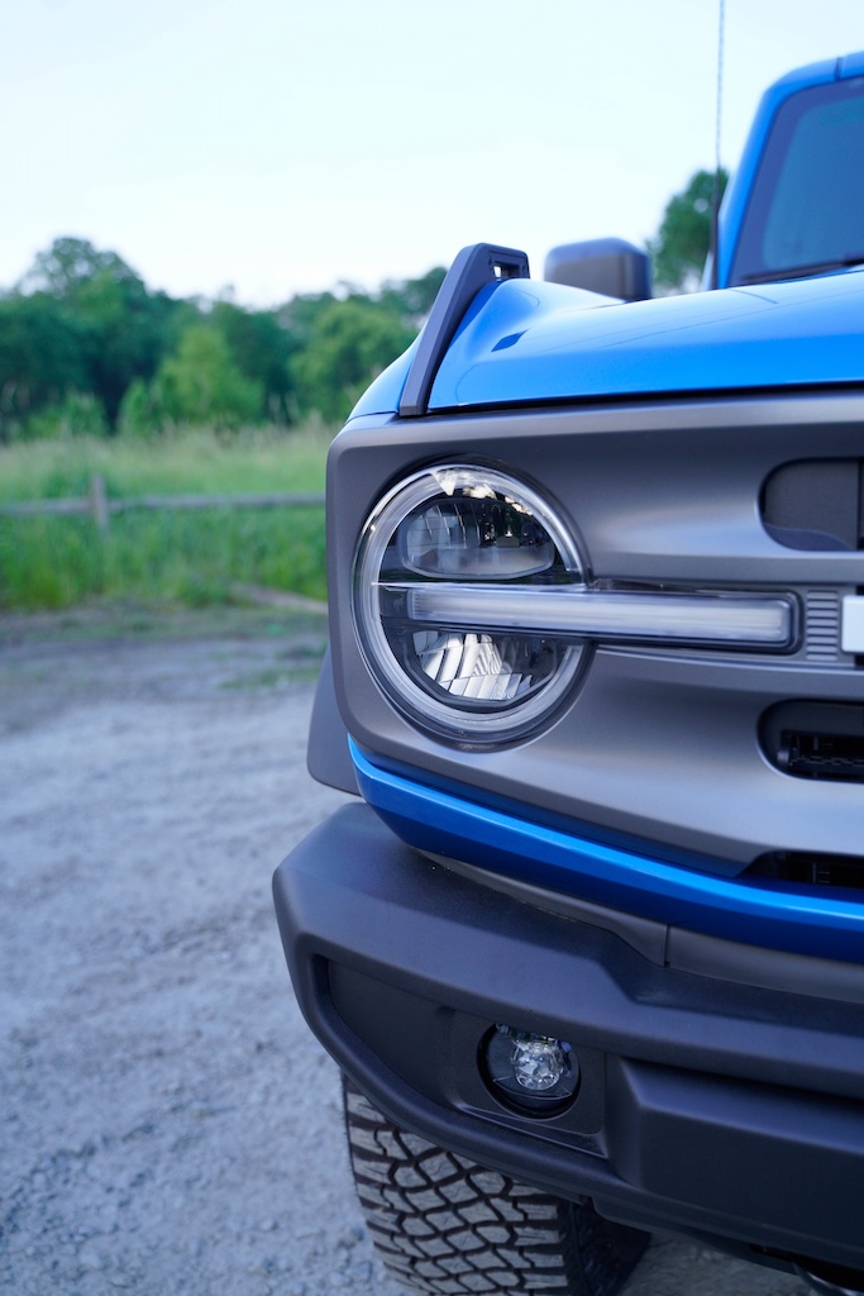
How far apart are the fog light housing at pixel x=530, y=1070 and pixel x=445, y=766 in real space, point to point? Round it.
1 ft
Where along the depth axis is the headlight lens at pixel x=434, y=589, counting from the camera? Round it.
5 ft
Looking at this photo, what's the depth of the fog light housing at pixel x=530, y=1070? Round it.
5 ft
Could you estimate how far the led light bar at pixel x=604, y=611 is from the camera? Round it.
5 ft
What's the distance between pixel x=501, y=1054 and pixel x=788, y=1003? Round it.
1 ft
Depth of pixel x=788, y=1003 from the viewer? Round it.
5 ft
